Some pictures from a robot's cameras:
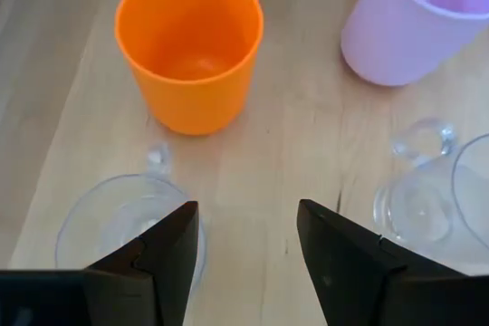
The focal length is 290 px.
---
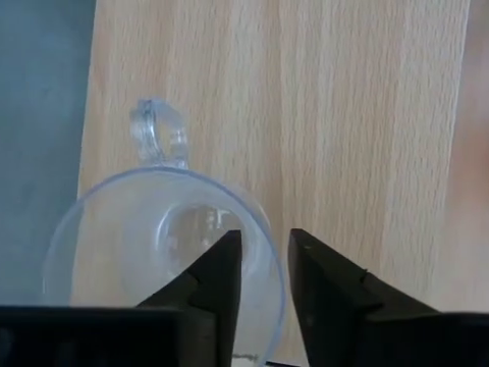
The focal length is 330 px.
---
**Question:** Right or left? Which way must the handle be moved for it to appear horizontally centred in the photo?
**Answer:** Right

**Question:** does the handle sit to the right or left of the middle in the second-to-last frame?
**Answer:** Right

